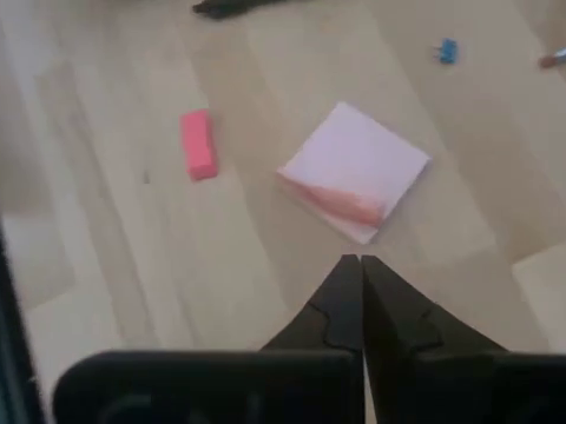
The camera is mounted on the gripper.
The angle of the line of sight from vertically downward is 16 deg.
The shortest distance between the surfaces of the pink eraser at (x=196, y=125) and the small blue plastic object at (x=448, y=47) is 17 centimetres.
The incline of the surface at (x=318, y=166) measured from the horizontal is 14 deg.
